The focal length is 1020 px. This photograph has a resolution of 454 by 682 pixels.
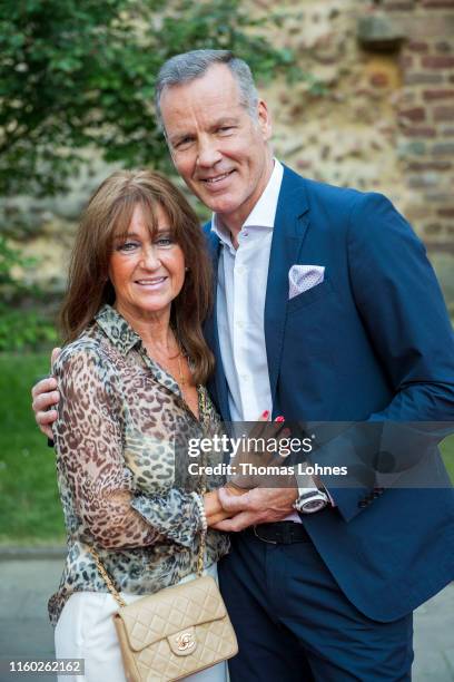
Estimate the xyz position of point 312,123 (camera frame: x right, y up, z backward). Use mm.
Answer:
(853, 2180, -10211)

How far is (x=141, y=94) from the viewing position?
6.18 metres

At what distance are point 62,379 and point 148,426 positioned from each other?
0.25 meters

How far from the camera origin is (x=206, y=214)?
24.3 feet

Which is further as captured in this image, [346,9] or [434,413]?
[346,9]

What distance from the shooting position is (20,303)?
32.1 feet

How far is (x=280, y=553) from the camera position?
8.71 feet

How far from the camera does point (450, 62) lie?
32.0ft

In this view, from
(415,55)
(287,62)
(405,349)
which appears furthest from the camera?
(415,55)

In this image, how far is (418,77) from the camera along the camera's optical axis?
985 cm

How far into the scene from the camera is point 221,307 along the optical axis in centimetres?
284

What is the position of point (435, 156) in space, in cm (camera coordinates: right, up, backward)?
(205, 181, -1000)

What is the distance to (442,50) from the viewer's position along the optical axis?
9773mm

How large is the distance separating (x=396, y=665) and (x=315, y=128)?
8.15m

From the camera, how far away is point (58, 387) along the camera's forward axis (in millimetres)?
2443

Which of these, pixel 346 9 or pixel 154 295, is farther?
pixel 346 9

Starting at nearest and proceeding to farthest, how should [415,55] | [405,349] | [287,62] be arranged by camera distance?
[405,349]
[287,62]
[415,55]

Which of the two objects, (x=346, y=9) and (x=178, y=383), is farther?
(x=346, y=9)

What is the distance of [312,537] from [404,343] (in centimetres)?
55

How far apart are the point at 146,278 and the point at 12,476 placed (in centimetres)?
410

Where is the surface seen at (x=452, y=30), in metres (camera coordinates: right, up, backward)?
(2.14, 2.95, -9.69)

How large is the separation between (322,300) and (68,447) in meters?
0.72

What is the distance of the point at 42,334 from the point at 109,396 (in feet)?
15.4
